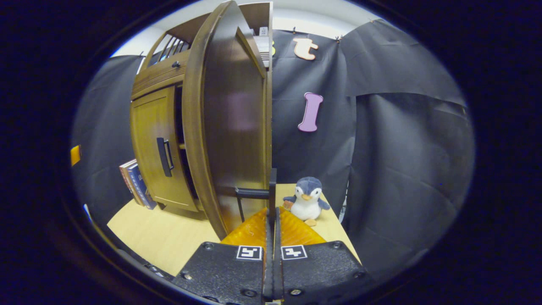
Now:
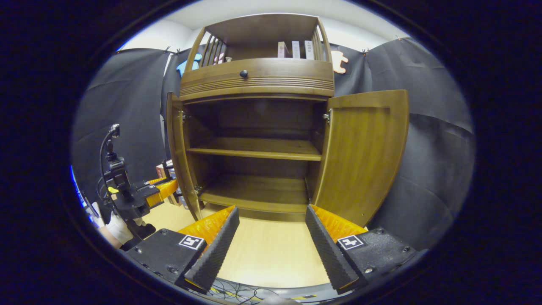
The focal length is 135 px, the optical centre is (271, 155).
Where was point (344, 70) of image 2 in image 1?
[312, 56]
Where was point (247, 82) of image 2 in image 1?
[178, 72]
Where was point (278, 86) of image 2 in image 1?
hidden
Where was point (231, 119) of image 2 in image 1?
hidden
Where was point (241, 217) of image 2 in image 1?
[195, 219]
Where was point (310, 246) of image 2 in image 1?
hidden
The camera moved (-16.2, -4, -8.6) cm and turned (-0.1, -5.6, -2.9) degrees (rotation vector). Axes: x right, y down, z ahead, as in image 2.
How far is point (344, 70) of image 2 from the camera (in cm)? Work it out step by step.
Match in image 1: (312, 56)
Lens distortion: too large to triangulate
Depth by eye ≈ 74.1 cm
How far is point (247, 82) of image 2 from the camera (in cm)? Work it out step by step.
Match in image 1: (178, 72)
Lens distortion: too large to triangulate
Depth by eye ≈ 36.2 cm
